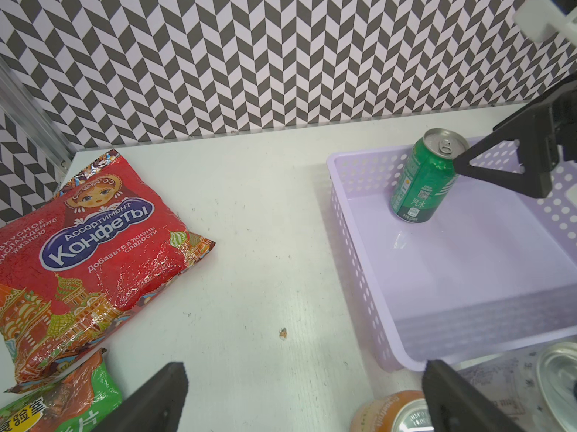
the lavender basket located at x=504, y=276 forward separation from fingertips along the gripper's axis (inches): 8.1
the red foil snack bag located at x=70, y=268 distance (gripper tips) (inches): 13.0
the lavender basket lateral position vs fingertips (inches; use signs: + is right): 11.0
